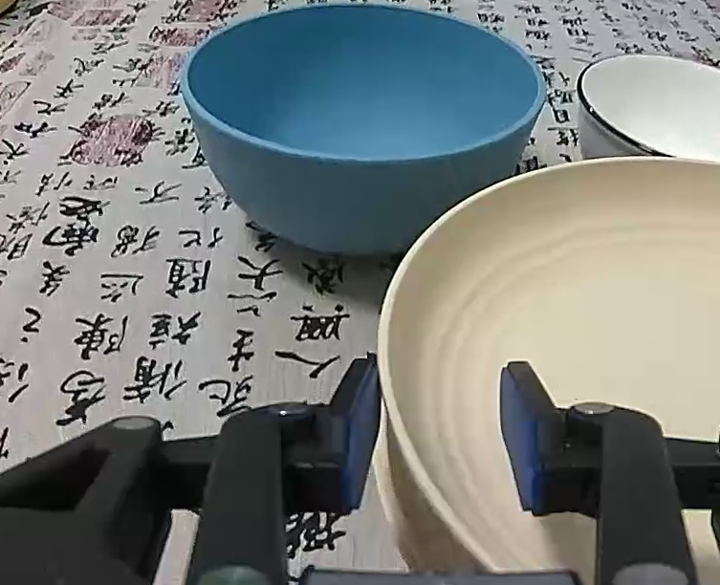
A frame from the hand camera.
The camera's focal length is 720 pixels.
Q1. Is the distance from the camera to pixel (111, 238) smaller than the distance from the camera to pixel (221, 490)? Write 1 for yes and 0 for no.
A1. 0

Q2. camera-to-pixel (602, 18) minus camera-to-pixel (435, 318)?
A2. 35.8cm

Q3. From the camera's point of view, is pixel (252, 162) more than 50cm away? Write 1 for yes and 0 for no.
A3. 0

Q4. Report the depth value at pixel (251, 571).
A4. 6.8cm

